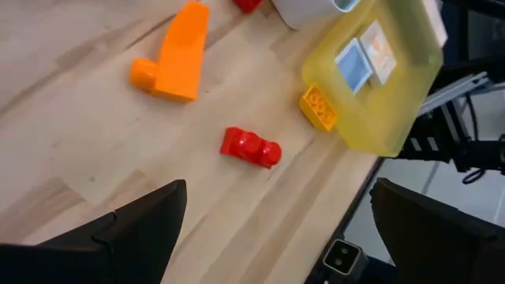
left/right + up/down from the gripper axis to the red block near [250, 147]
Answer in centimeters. left by 1.5 / down by 4.0
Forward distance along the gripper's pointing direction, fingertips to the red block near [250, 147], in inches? 6.2
